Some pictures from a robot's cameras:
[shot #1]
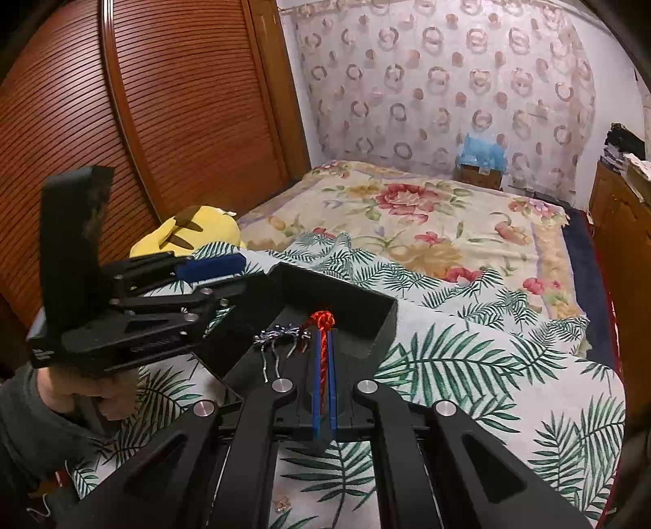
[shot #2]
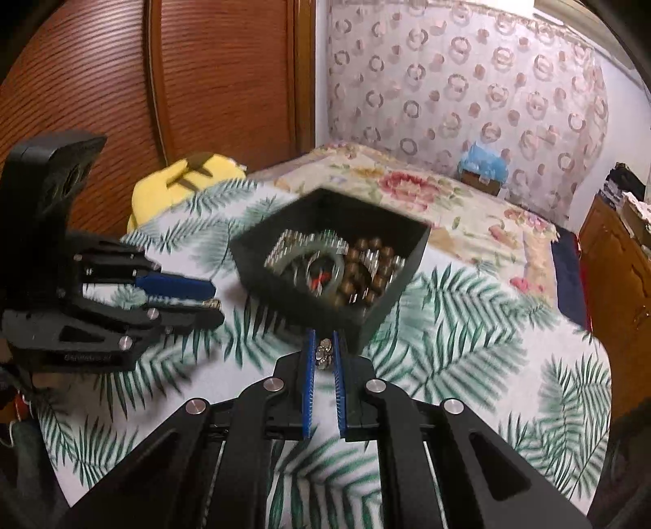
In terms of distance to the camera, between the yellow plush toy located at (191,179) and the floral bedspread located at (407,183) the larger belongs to the floral bedspread.
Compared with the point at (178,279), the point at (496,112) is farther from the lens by 41.0 inches.
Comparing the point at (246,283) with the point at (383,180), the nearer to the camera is the point at (246,283).
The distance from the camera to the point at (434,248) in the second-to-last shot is 28.8 inches.
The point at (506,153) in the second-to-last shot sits 50.8 inches from the camera.
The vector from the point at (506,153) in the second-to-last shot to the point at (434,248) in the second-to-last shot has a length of 53.8 inches.
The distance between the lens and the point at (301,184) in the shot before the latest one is 47.1 inches.
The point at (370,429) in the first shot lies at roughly 2.6 inches from the camera.
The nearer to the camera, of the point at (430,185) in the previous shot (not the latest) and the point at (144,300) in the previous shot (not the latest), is the point at (144,300) in the previous shot (not the latest).
